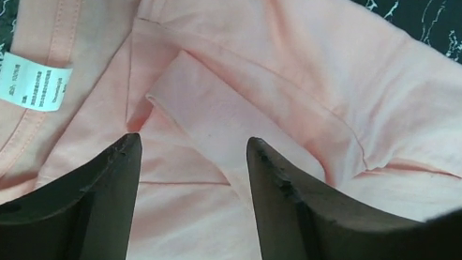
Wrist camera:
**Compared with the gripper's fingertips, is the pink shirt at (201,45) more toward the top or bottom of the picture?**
top

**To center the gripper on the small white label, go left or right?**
left

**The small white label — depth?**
183 millimetres

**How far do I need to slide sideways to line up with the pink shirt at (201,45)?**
3 millimetres to the right

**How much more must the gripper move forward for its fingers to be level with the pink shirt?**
70 millimetres

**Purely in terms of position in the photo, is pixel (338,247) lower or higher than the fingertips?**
lower

